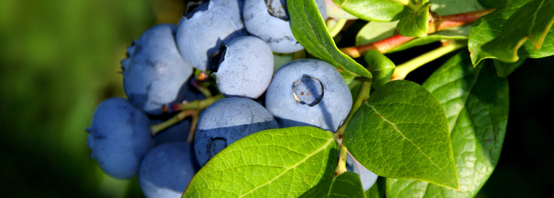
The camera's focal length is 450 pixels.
[request] the blueberry @ (156,70), width
Use cm.
[reply] 1.3 centimeters.
[request] Any idea how far the blueberry @ (156,70) is from the berry stem @ (433,29) (cm)?
[reply] 5.0 centimeters.
[request] How far into the scene is the blueberry @ (156,70), counting from the camera (cm)?
[reply] 8.5 centimeters.
